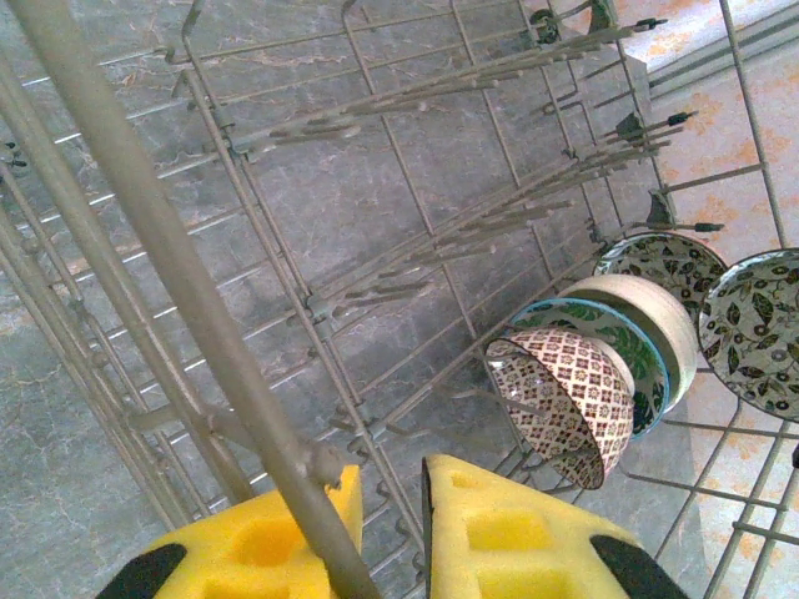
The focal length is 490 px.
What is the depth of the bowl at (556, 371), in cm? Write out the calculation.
Actual size ≈ 9.8 cm
Edge pixels: (513, 333), (618, 460)
Size in pixels = √((618 − 513)² + (460 − 333)²) = 165 px
Distance = focal length × actual size / size in pixels = 490 × 9.8 / 165 = 29.1 cm
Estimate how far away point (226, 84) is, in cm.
30.7
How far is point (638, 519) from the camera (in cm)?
53.4
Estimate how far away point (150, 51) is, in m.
0.279
